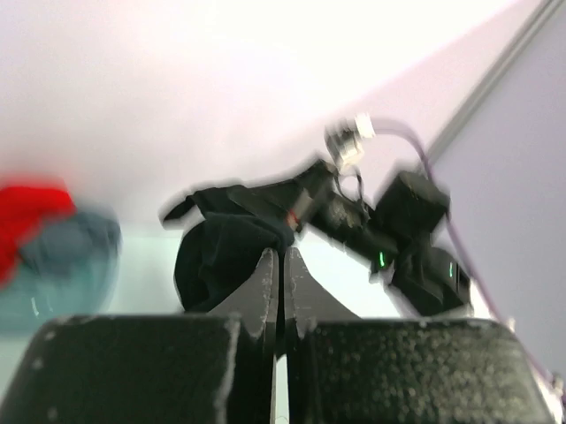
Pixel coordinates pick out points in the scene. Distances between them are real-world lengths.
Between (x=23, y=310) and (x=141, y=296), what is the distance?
205 millimetres

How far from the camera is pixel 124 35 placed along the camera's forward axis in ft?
1.782

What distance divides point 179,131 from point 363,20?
420 millimetres

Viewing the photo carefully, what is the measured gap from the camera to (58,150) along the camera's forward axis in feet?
2.101

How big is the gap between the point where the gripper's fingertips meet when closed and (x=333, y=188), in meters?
0.270

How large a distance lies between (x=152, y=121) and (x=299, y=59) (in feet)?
1.016

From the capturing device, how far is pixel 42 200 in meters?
0.643

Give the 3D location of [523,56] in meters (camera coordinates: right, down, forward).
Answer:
(0.557, -0.363, 0.800)

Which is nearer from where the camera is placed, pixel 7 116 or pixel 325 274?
pixel 7 116

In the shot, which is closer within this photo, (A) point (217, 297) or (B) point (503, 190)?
(A) point (217, 297)

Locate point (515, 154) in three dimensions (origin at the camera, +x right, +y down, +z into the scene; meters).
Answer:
(0.546, -0.136, 0.813)

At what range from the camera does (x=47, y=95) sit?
568 millimetres

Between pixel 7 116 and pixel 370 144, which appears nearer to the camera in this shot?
pixel 7 116

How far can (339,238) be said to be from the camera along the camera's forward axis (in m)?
0.399

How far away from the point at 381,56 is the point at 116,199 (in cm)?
65.6

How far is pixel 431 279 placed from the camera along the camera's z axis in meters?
0.368

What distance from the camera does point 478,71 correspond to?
2.807 ft

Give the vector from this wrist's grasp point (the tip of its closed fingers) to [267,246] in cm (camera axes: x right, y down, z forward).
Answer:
(-0.6, -0.2, 0.3)

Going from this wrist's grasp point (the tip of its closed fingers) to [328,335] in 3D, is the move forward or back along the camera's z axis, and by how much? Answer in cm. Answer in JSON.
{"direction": "back", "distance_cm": 11.6}

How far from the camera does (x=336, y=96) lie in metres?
0.769

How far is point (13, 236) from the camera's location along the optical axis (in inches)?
24.39

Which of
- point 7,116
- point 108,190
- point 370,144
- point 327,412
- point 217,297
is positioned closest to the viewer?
point 327,412

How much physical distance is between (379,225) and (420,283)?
0.075m

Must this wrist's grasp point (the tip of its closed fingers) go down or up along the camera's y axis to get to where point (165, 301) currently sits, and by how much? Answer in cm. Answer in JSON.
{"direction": "down", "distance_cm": 18.2}

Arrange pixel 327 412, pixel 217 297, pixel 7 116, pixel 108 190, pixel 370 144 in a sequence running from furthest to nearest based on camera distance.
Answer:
pixel 370 144 → pixel 108 190 → pixel 7 116 → pixel 217 297 → pixel 327 412

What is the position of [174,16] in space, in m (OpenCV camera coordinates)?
(-0.178, -0.312, 0.548)

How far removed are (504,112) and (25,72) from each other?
99.2 cm
